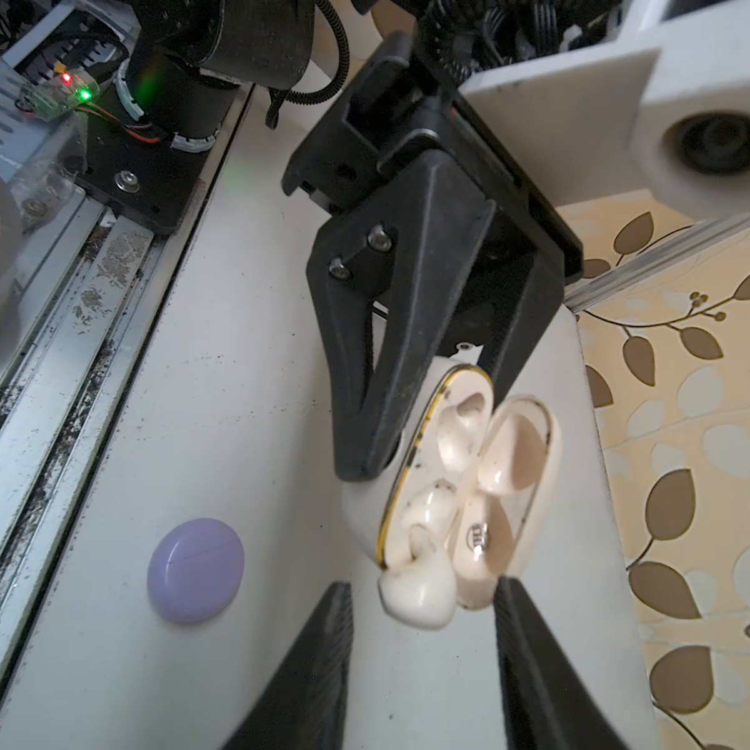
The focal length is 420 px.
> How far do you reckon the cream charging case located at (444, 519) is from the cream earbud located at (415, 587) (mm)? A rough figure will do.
19 mm
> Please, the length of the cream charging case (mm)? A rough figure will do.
60 mm
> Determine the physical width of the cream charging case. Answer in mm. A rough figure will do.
41 mm
